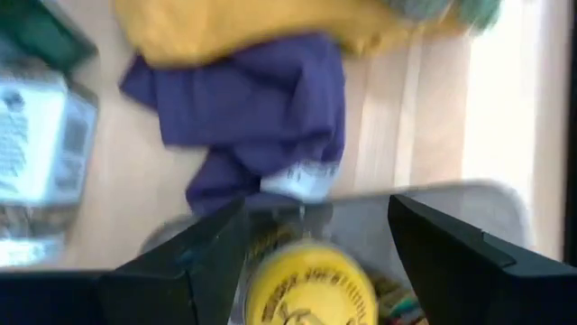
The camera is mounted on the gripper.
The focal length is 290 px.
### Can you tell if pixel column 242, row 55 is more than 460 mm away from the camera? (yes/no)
no

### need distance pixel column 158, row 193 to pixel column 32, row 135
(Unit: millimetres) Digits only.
78

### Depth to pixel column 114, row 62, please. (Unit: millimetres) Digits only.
210

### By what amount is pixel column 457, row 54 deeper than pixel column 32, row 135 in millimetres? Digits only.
97

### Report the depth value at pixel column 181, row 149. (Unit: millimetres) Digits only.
212

